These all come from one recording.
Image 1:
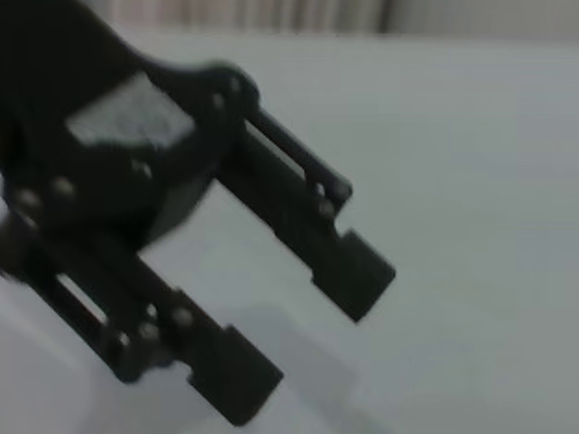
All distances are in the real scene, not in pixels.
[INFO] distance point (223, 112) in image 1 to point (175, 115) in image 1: 14 millimeters
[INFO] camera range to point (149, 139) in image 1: 279 millimeters
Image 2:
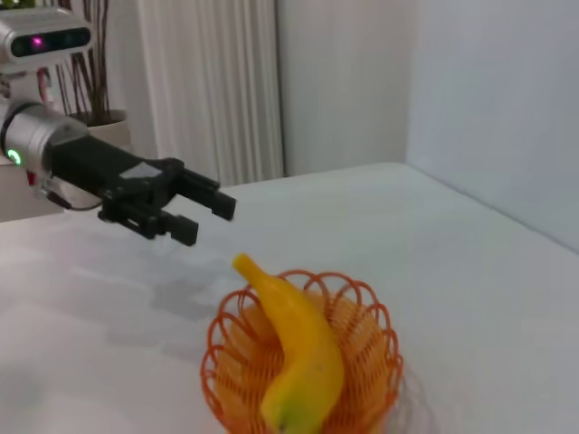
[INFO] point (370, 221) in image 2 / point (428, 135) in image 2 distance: 193 millimeters
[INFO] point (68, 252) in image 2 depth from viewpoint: 595 millimeters
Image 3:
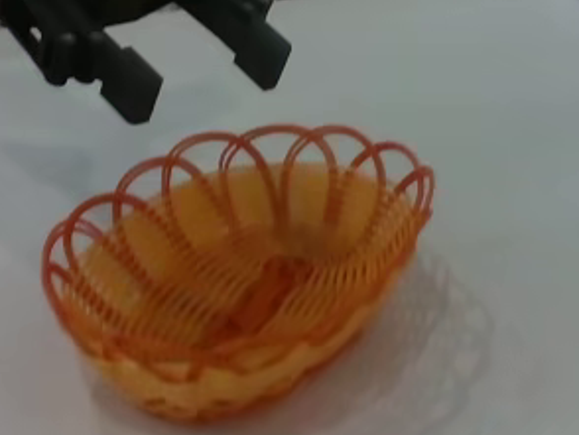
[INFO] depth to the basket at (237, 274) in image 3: 448 millimeters
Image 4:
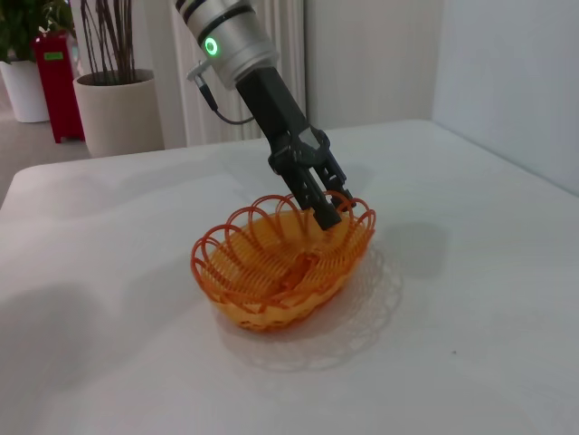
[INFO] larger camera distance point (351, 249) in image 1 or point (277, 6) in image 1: Point (277, 6) in image 1
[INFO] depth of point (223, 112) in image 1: 295 millimeters
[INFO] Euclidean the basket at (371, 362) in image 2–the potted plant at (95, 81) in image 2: 2024 millimeters
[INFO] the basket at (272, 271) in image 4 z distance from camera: 431 millimeters
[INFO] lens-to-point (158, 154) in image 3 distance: 594 millimeters
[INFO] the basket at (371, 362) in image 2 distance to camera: 366 millimeters
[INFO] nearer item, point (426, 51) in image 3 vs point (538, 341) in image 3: Point (538, 341) in image 3
